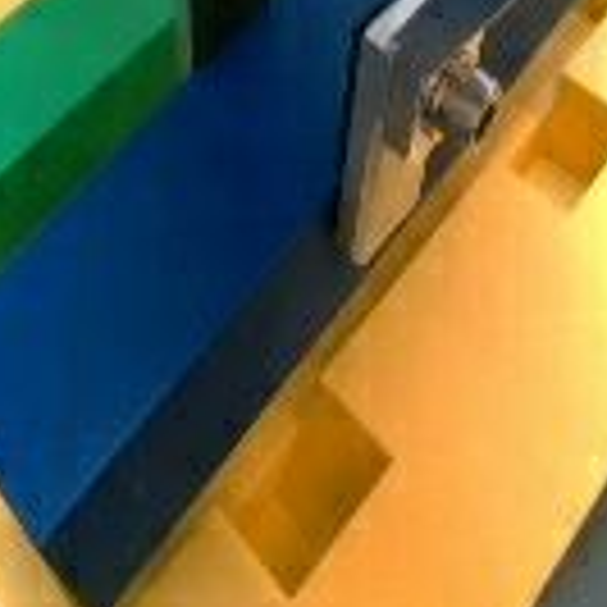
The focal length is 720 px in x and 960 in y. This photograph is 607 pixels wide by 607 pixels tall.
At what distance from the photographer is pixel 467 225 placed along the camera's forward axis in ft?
0.612

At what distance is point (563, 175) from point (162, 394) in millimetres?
157

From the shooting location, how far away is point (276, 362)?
0.137 m

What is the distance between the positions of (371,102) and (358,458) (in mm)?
80

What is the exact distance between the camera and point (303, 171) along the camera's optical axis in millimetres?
131

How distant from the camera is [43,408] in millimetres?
107

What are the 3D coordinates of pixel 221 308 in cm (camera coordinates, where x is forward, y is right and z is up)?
(11.8, -1.4, -0.1)

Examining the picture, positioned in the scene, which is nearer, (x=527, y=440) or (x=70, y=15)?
(x=527, y=440)

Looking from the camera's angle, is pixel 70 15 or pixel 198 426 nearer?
pixel 198 426

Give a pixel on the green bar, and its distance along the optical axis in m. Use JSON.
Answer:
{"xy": [43, 79], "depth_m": 0.179}

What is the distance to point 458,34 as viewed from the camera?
0.349 ft

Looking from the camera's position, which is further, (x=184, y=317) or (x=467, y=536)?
(x=467, y=536)

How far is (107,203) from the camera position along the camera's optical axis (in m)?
0.126

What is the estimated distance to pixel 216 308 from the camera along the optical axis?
0.386 feet

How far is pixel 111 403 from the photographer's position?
0.358ft

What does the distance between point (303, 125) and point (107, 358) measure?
0.051 meters

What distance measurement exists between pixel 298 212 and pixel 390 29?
3.1 cm

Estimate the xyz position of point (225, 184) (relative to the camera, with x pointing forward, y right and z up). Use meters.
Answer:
(0.129, -0.014, 0.016)
